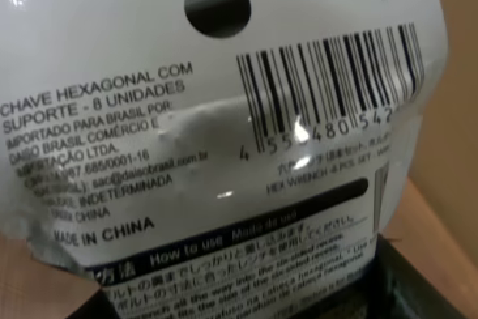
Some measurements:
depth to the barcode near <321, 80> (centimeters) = 6.8
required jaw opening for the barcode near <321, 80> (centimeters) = 1.3
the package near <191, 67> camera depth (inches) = 2.5
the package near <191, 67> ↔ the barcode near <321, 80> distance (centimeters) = 2.1
